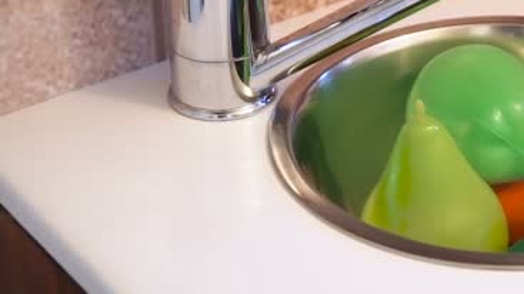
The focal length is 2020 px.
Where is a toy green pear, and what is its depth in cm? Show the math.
Pixel: (434, 193)
Endpoints: (393, 149), (493, 251)
Span in the image = √((493 − 393)² + (251 − 149)²) = 143 px
Physical span ≈ 6.4 cm
Depth = focal length × physical span / span in the image = 2020 × 6.4 / 143 = 90.4 cm
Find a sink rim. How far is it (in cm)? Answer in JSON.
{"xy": [517, 260], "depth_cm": 84.1}
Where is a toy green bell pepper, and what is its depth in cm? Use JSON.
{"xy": [489, 109], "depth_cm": 95.0}
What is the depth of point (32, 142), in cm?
92.0
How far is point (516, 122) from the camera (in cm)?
95.2
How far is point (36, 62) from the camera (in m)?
0.932
